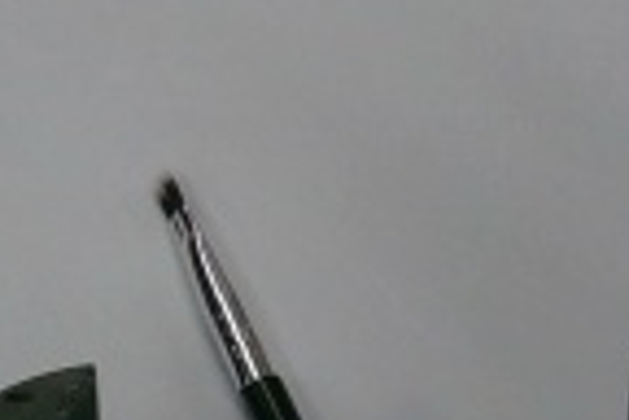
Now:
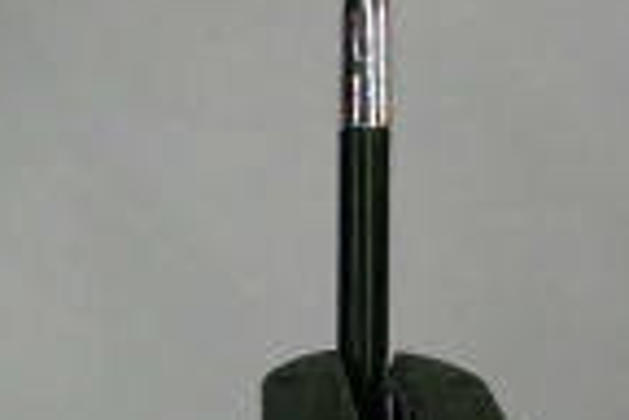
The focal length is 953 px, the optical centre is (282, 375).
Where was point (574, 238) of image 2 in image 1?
[314, 108]
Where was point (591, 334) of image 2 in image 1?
[339, 234]
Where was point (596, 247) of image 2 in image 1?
[344, 118]
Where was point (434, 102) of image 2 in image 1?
out of view
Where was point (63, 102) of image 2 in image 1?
out of view
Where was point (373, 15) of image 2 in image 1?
moved
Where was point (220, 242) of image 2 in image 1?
out of view
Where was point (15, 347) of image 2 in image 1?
out of view
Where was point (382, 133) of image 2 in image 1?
moved
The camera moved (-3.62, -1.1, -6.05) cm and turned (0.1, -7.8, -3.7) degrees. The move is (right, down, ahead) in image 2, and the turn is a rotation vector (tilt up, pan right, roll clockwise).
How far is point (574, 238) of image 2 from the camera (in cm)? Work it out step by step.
Match in image 1: (314, 108)
Lens distortion: small
Corrected for the turn = (314, 108) rotated by (-0.1, 7.8, 3.7) degrees = (463, 113)
Disparity in y = 113 - 238 = -125 px
Pixels from centre = 113 - 375 = -262 px
Depth = (focal length × move down - pixels from centre × move ahead) / disparity = (953 × (-1.1) - (-262) × (-6.05)) / (-125) = (-1048.3 - 1585.1) / (-125) = -2633.4 / (-125) = 21.1 cm
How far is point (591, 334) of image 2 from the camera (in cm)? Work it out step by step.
Match in image 1: (339, 234)
Lens distortion: small
Corrected for the turn = (339, 234) rotated by (-0.1, 7.8, 3.7) degrees = (480, 241)
Disparity in x = 480 - 591 = -111 px
Pixels from centre = 480 - 282 = 198 px
Depth = (focal length × move right - pixels from centre × move ahead) / disparity = (953 × (-3.62) - 198 × (-6.05)) / (-111) = (-3449.86 - (-1197.9)) / (-111) = -2251.96 / (-111) = 20.3 cm
